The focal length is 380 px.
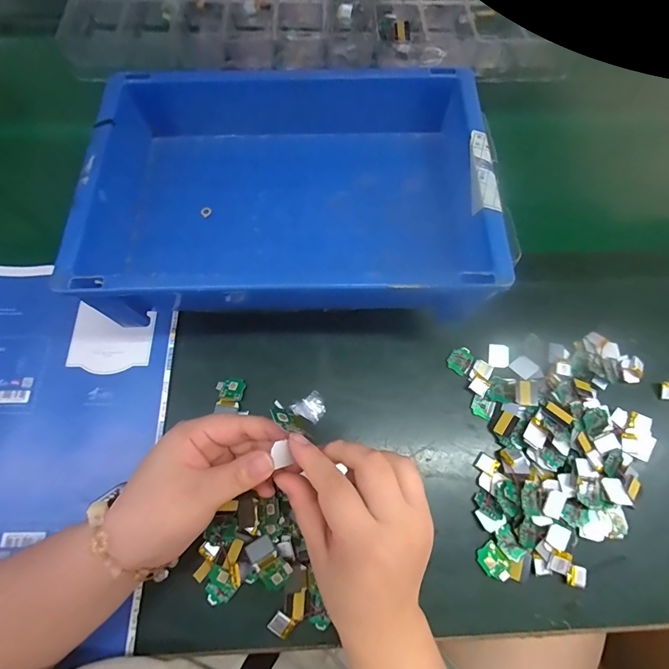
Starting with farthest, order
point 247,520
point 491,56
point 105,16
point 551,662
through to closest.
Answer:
point 105,16
point 491,56
point 551,662
point 247,520

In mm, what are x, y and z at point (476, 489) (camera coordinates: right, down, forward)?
(121, 132, 321)

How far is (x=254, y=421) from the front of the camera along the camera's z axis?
0.263 m

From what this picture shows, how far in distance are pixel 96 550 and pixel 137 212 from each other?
258 millimetres

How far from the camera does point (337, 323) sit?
0.372m

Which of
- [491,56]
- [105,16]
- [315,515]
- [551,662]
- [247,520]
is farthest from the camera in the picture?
[105,16]

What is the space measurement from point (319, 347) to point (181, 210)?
17.3 centimetres

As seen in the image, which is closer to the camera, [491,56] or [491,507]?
[491,507]

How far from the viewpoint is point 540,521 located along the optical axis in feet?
0.996

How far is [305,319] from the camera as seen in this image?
370mm

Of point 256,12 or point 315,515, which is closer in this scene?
point 315,515

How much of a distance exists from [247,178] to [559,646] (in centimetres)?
52.6

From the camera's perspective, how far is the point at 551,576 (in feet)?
0.982

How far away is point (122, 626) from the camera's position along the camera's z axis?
28.5 centimetres

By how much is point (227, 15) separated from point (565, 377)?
1.725ft

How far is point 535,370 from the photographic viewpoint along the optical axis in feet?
1.146

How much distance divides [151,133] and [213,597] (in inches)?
15.84

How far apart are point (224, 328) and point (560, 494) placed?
329 mm

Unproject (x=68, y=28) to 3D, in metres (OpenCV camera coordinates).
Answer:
(-0.286, -0.330, 0.407)

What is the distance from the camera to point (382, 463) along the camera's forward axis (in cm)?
23.6

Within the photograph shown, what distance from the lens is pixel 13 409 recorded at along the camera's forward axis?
34.0 cm

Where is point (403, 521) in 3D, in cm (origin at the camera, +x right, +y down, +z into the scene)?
(4.1, 11.0, 22.3)

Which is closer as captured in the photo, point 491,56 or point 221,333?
point 221,333
